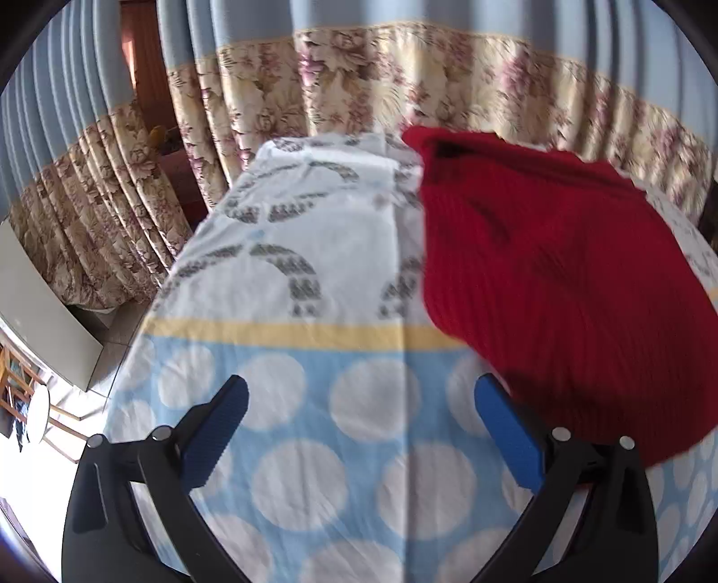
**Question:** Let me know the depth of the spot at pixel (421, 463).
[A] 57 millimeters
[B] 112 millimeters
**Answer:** B

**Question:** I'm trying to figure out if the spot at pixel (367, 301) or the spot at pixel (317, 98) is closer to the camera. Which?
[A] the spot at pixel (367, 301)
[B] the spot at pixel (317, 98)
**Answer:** A

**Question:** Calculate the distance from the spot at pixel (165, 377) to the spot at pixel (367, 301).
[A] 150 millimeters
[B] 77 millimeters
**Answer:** A

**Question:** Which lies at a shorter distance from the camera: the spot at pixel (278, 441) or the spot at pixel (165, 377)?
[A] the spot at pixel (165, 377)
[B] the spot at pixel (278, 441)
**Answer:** B

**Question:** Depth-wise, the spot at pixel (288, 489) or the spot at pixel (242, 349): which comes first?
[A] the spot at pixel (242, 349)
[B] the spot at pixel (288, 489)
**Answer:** B

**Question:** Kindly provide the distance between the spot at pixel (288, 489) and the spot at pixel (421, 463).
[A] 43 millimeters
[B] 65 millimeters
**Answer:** B

